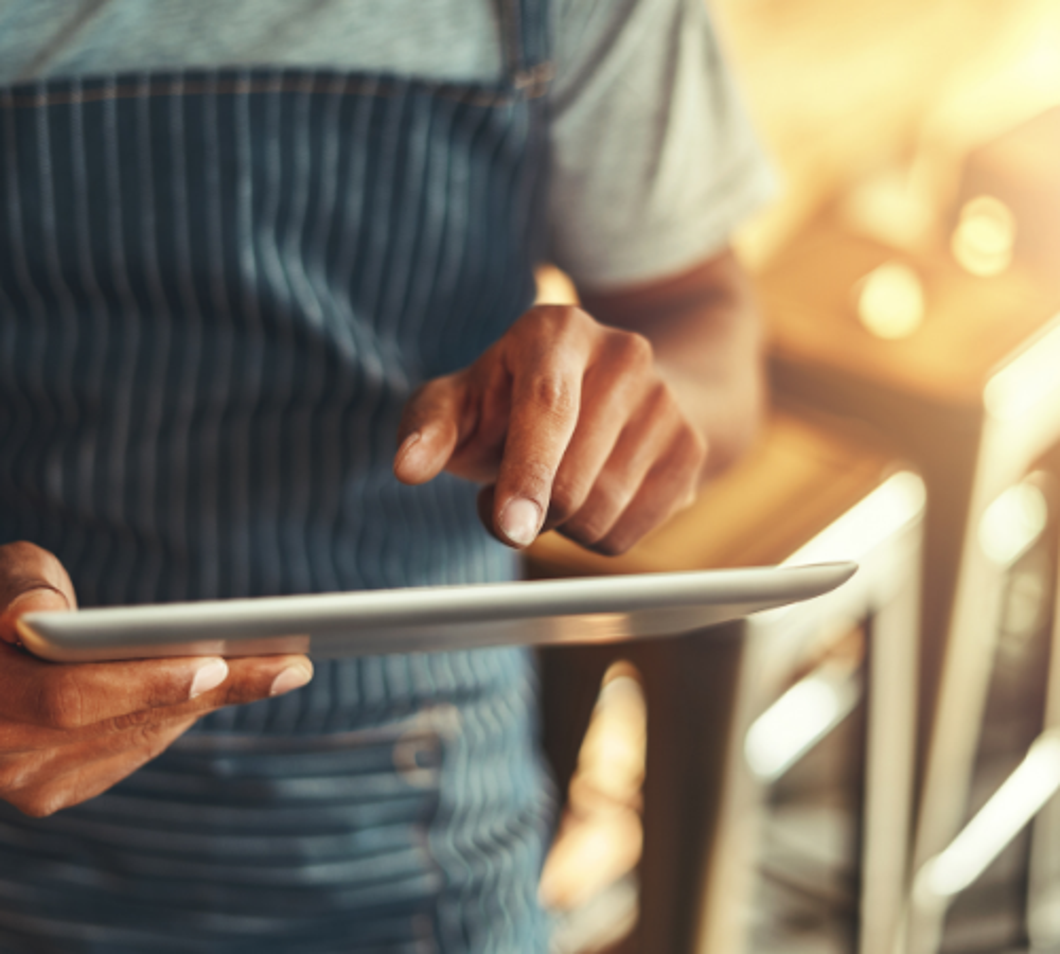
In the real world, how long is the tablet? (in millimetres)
235
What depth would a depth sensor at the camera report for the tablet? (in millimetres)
430
